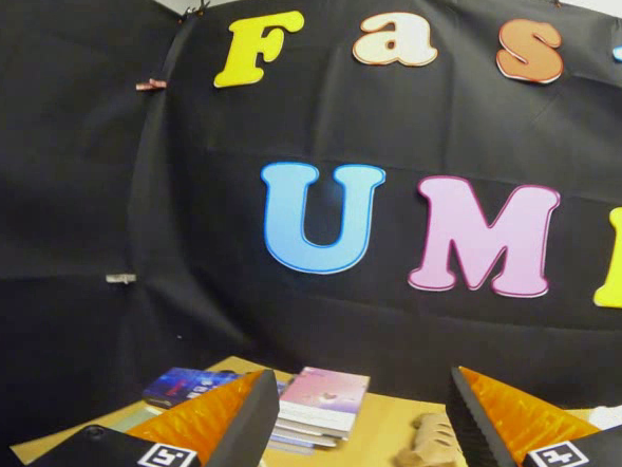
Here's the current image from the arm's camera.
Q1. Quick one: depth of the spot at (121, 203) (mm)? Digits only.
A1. 1162

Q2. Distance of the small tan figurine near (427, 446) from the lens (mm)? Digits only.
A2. 493

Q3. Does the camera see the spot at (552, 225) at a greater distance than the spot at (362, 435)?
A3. Yes

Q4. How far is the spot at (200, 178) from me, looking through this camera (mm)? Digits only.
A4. 1162

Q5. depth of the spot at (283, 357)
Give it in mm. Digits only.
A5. 1037

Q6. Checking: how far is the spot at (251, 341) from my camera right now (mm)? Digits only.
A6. 1115

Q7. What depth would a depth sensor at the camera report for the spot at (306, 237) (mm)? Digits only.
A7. 988

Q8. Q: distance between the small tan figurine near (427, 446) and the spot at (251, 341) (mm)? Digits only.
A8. 742

